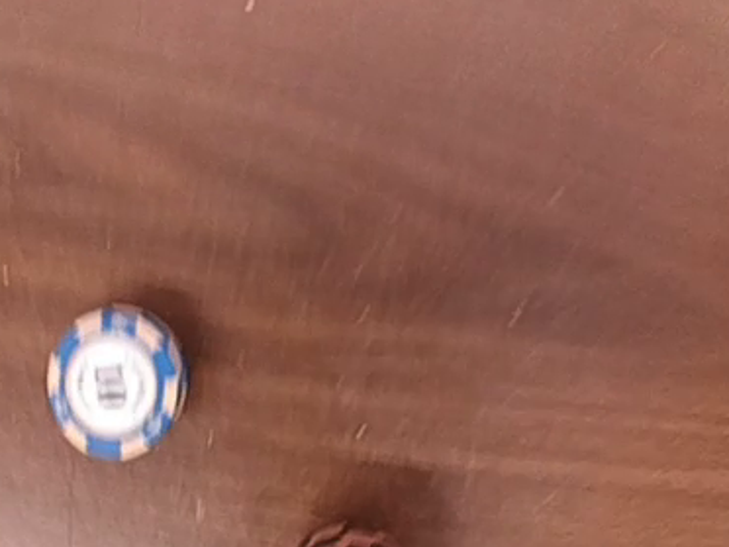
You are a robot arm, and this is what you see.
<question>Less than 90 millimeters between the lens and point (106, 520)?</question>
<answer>No.</answer>
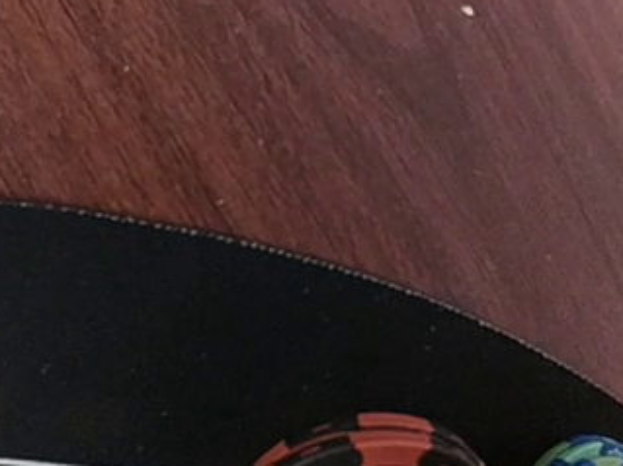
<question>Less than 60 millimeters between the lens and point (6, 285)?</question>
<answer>No.</answer>
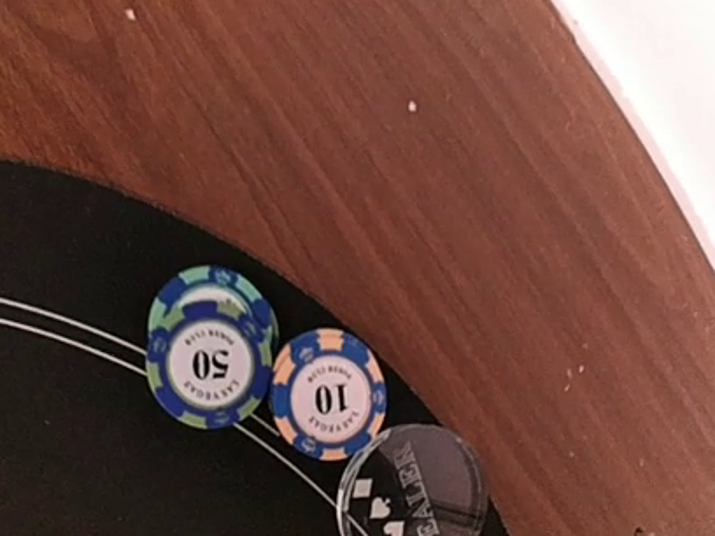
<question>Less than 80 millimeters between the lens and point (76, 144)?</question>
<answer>No.</answer>
